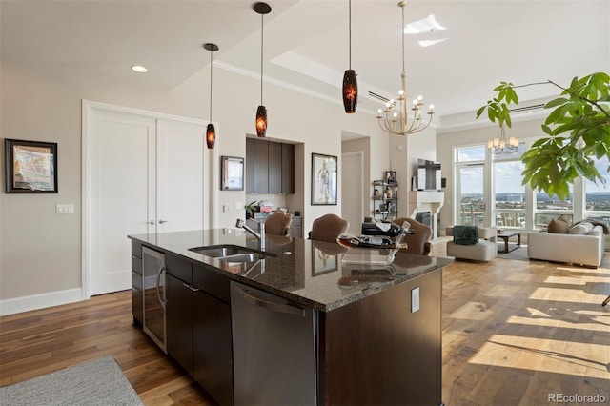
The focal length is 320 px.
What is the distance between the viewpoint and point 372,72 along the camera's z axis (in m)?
5.68

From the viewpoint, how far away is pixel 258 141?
18.4 feet

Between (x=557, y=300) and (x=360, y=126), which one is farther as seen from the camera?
(x=360, y=126)

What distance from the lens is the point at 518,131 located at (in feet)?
28.8

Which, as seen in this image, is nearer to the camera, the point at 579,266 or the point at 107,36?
the point at 107,36

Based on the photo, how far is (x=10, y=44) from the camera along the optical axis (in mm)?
3016

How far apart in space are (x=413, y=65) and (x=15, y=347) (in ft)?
19.8

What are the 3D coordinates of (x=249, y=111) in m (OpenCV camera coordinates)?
(-0.87, -1.43, 5.07)

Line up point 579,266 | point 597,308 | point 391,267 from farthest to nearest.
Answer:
1. point 579,266
2. point 597,308
3. point 391,267

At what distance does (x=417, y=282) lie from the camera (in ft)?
5.40

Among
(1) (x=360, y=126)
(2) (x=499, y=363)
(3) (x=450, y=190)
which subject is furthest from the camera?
(3) (x=450, y=190)

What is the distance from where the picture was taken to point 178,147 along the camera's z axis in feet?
14.7

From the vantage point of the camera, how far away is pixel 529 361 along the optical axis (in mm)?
2352

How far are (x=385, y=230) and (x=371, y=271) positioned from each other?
0.92 feet

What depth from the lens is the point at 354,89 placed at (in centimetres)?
205

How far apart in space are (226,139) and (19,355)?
3.30 m

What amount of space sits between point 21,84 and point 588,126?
4571mm

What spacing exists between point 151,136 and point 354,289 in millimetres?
3891

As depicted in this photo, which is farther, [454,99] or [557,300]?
[454,99]

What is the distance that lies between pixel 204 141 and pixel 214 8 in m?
2.41

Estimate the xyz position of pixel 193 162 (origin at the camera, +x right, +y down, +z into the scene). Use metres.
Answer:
(-1.59, -0.58, 4.60)

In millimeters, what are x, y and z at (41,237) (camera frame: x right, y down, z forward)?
(-2872, 379, 3521)

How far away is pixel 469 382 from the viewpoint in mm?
2102
